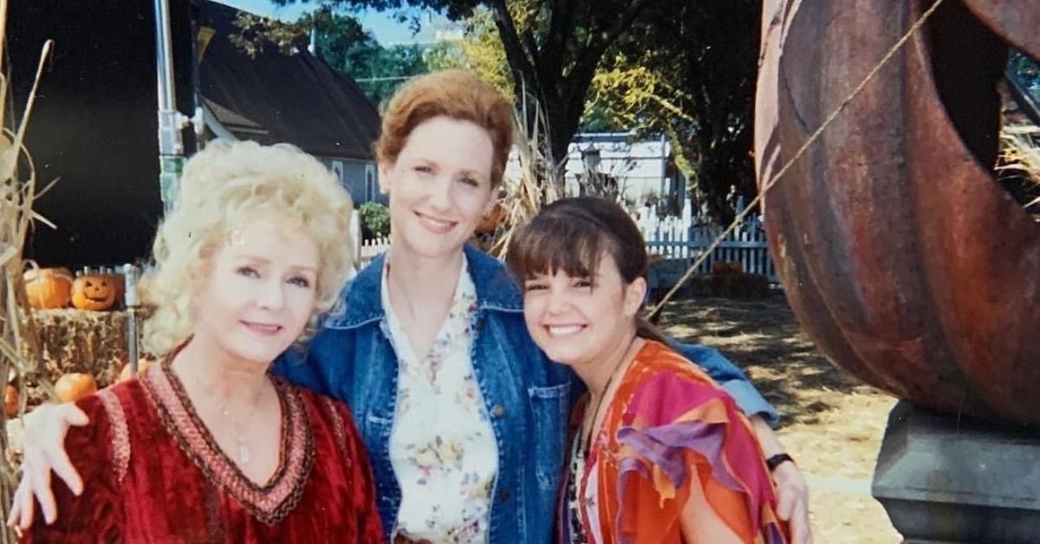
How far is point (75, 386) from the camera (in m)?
6.852
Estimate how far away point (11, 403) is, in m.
5.662
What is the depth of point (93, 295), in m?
7.930
